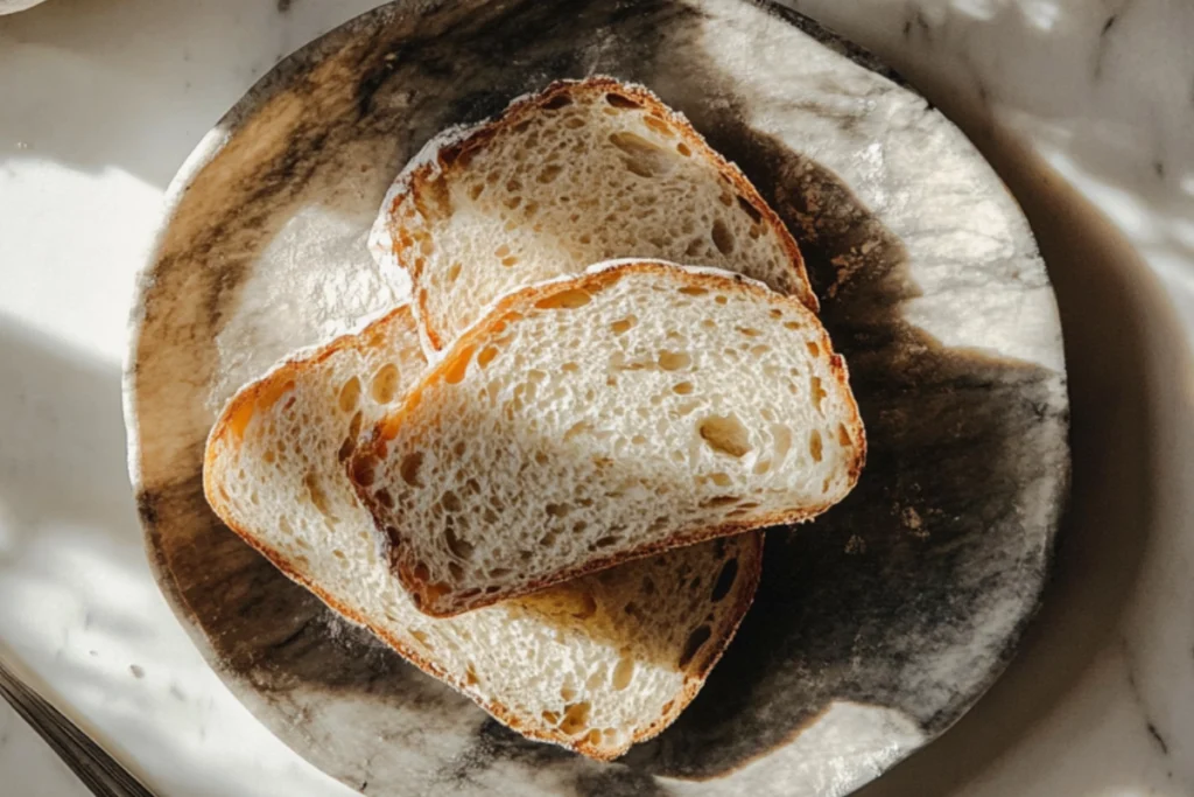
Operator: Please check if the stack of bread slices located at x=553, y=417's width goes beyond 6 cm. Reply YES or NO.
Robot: YES.
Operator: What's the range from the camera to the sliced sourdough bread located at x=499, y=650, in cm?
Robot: 39.6 cm.
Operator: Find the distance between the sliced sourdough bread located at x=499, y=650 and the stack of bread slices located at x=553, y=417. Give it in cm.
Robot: 6.0 cm.
